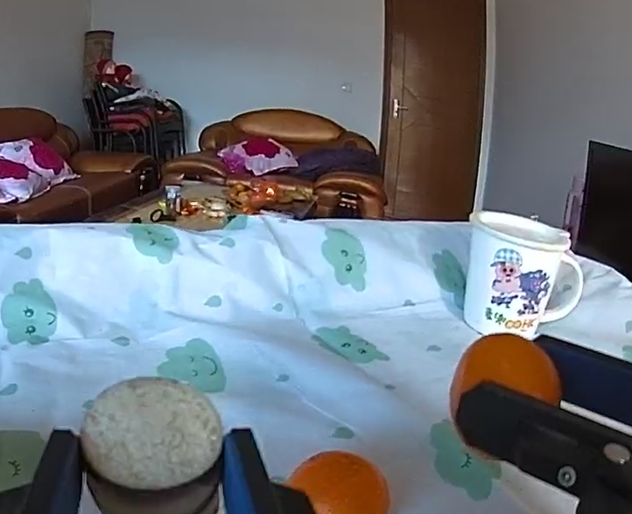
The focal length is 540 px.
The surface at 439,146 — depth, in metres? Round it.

Around 4.51 m.

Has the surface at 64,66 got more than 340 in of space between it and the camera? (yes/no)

no

